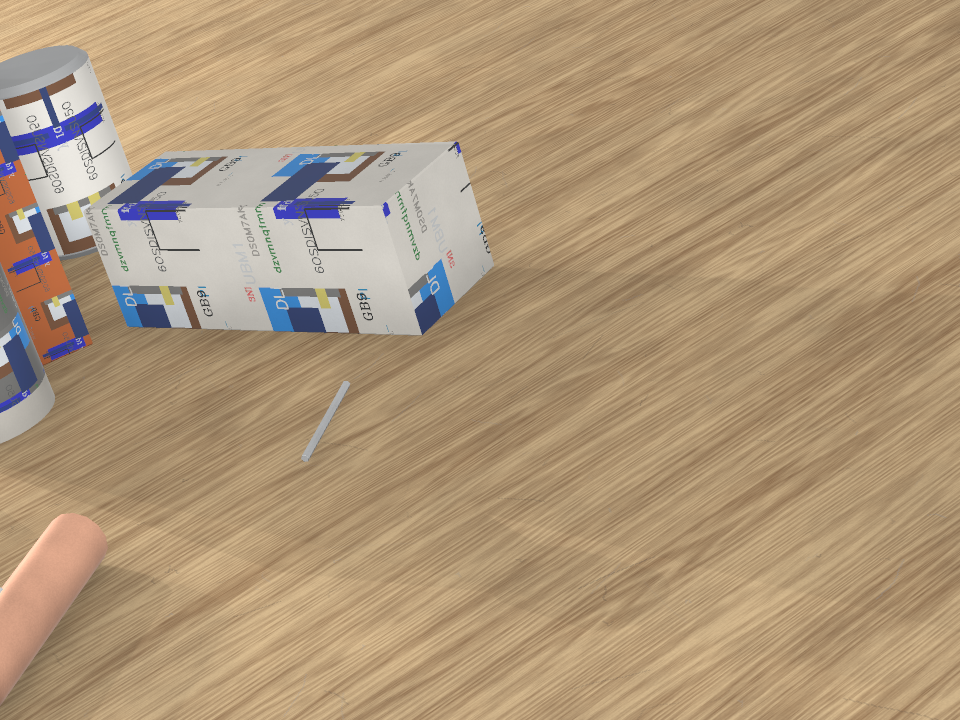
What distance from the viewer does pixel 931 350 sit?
84.3 centimetres

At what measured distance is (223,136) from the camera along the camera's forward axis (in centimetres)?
133.8

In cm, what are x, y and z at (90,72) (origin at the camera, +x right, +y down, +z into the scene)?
(-22.7, -16.8, 119.0)

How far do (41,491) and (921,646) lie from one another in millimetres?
446

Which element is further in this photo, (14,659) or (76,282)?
(76,282)

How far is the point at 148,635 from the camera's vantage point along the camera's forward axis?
0.81 m

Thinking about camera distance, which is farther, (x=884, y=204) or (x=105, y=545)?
(x=884, y=204)

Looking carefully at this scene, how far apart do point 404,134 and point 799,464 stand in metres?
0.52

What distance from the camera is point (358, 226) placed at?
3.181 ft

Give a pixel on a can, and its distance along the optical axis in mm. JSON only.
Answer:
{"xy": [62, 139], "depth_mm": 1176}

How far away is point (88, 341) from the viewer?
1.08 m

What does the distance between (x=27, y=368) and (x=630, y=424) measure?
32.7cm

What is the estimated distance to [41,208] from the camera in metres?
1.19

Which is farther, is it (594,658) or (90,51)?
(90,51)

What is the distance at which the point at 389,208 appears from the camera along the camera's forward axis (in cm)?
96.1

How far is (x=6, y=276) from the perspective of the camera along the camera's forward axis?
1055 mm

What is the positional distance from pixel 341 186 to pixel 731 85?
0.29 metres

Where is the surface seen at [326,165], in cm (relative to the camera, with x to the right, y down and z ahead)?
(-7.7, -9.8, 102.5)
